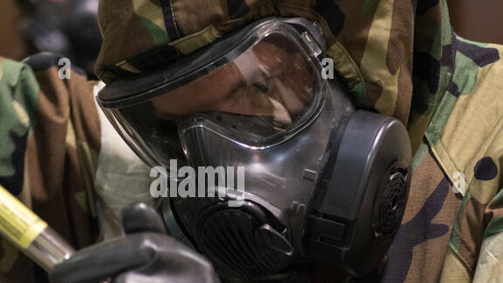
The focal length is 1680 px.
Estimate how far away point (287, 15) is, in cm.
135.3
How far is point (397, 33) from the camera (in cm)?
134.5
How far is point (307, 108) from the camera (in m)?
1.36
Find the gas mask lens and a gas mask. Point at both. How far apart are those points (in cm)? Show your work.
Gas mask lens: pixel (230, 95), depth ≈ 136.3 cm
Gas mask: pixel (266, 157), depth ≈ 134.5 cm
Offset across the image ≈ 5.8 cm
Depth offset = 136.3 − 134.5 = 1.8 cm
Distance = √(offset across the image² + depth offset²) = √(5.8² + 1.8²) = 6.1 cm
